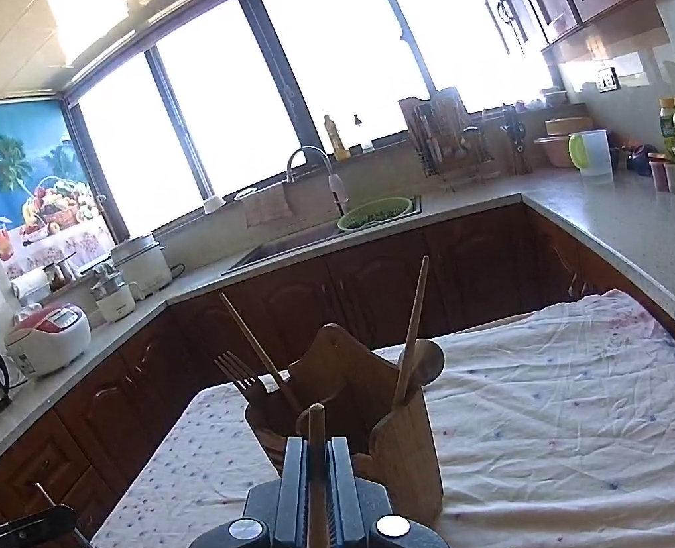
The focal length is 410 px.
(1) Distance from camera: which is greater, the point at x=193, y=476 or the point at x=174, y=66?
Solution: the point at x=174, y=66
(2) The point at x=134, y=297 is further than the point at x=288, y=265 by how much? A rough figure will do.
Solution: 32 centimetres
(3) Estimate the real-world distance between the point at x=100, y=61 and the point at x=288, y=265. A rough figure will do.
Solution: 191 centimetres
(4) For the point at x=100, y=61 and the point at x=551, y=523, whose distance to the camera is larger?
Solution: the point at x=100, y=61
